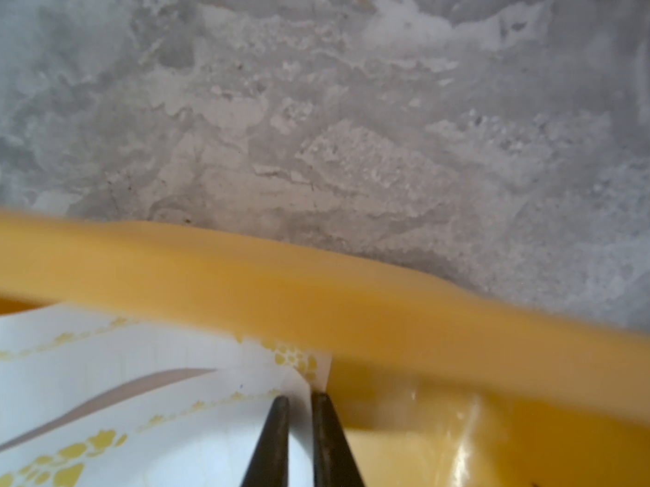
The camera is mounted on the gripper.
Quick one: depth of pixel <313, 388>, in inches?
About 3.7 in
Estimate how far from the lens pixel <381, 159> is. Give it in inches.
About 3.4 in
Estimate how far from the lens pixel <246, 454> is. Give it in inches.
About 3.8 in
What distance is pixel <366, 452> from the camera at, in inches?
About 3.9 in
Can you tell how far pixel <496, 280> is from the camera, in inches?
About 3.7 in
What's the range from the camera to pixel <241, 199>, in inches?
About 3.4 in
